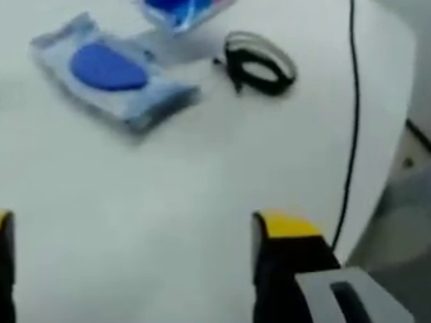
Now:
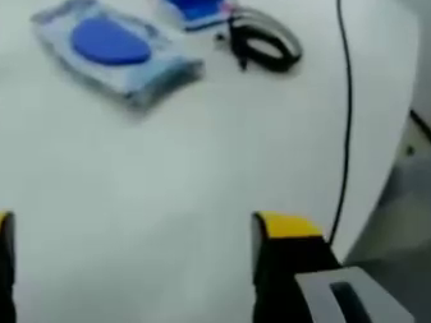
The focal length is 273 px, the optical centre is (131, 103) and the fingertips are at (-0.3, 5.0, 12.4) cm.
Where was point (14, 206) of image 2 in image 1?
[14, 207]
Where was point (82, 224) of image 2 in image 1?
[80, 240]
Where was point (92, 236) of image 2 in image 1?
[90, 252]
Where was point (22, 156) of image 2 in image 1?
[22, 177]
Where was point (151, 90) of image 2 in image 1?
[148, 116]
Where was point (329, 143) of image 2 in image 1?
[322, 163]
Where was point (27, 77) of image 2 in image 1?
[27, 101]
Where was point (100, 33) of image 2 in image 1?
[99, 59]
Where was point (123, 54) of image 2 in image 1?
[121, 80]
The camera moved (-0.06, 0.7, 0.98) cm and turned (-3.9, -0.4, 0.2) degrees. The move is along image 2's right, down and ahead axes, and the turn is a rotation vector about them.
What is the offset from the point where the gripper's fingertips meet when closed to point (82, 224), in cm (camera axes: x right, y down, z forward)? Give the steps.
Same point in image 1: (80, 240)
Lens distortion: too large to triangulate
Depth ≈ 18.0 cm
Right of the camera ≈ -3.5 cm
Down from the camera ≈ 8.7 cm
From the fingertips = (right, down, depth) − fingertips = (-3.5, 8.7, 18.0) − (-0.3, 5.0, 12.4) = (-3.2, 3.7, 5.6) cm
If I closed now, would that point be between the fingertips? no
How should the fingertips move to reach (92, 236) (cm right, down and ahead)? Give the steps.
Same point in image 1: (90, 252)
Lens distortion: too large to triangulate
Depth ≈ 17.4 cm
Right of the camera ≈ -2.7 cm
Down from the camera ≈ 9.4 cm
From the fingertips = (right, down, depth) − fingertips = (-2.7, 9.4, 17.4) − (-0.3, 5.0, 12.4) = (-2.4, 4.4, 5.0) cm
If I closed now, would that point be between the fingertips? no
